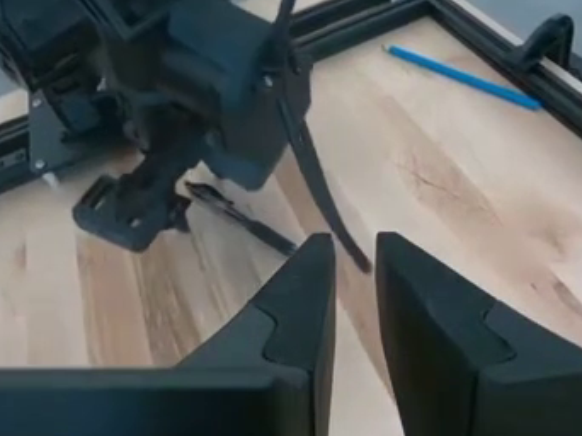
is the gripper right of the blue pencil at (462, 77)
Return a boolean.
False

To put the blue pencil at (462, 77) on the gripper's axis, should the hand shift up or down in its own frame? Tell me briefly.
It's down in the gripper's frame.

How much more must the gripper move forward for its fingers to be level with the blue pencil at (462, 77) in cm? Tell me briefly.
Estimated 40.2 centimeters.

